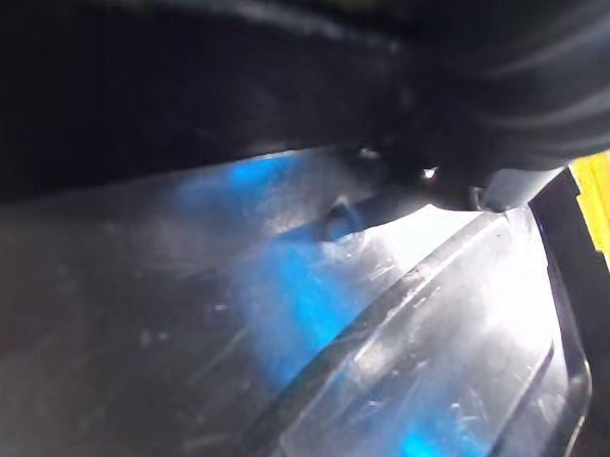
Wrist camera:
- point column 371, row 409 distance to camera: 72 mm
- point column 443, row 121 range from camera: 67 mm
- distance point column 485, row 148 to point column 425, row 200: 33 mm
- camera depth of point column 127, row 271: 57 mm
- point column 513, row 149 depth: 62 mm
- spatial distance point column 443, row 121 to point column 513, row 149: 14 mm
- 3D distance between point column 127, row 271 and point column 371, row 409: 61 mm
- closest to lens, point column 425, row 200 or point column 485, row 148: point column 485, row 148
